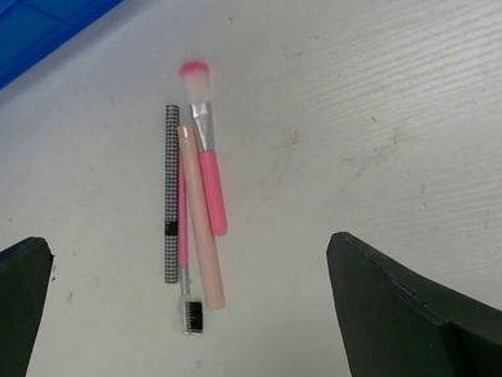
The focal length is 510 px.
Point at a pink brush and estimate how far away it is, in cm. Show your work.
Location: (196, 71)
Endpoints: (193, 61), (226, 231)
Apparent size = √((226 - 193)² + (231 - 61)²) = 173 px
Actual size ≈ 12.4 cm
Distance = focal length × actual size / apparent size = 510 × 12.4 / 173 = 36.6 cm
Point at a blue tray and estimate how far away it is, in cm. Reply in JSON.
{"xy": [17, 7], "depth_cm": 33.9}
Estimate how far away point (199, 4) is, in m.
0.369
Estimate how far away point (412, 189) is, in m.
0.313
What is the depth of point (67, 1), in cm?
36.5
